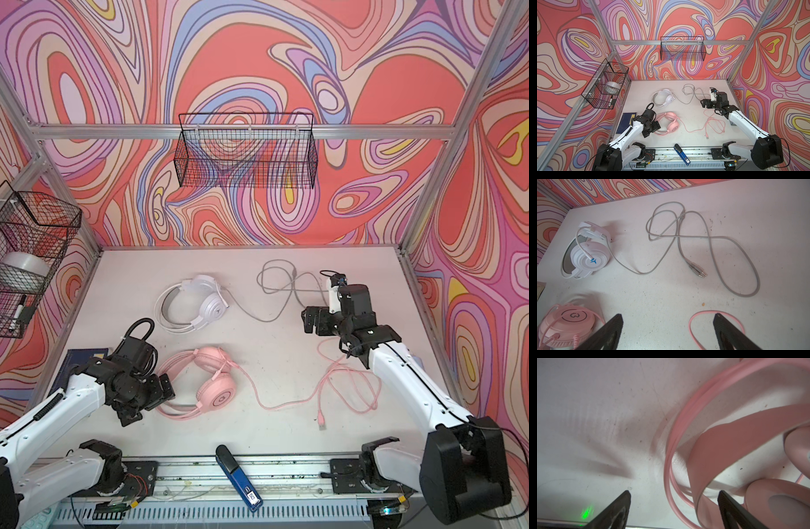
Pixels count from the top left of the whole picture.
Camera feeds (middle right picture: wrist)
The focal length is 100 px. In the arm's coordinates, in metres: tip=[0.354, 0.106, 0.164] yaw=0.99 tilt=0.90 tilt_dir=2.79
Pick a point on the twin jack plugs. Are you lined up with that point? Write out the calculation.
Twin jack plugs: at (699, 272)
Spot straight below the gripper: (684, 311)
Offset right in the picture ≈ 0.046 m
Offset up in the picture ≈ 0.086 m
Picture right, in the arm's axes = (cos(yaw), sin(yaw)) = (cos(0.99), sin(0.99)) = (0.549, 0.836)
Picture up, in the arm's axes = (-sin(yaw), cos(yaw)) = (-0.836, 0.549)
Move = offset right · picture right + offset up · picture up = 0.046 · (0.549, 0.836) + 0.086 · (-0.836, 0.549) = (-0.047, 0.086) m
Goal = tip + move = (0.354, 0.106) + (-0.047, 0.086) = (0.307, 0.192) m
Length of the move = √((-0.047)² + 0.086²) = 0.098 m
Lined up (within 0.02 m)? 0.098 ≥ 0.02, so no
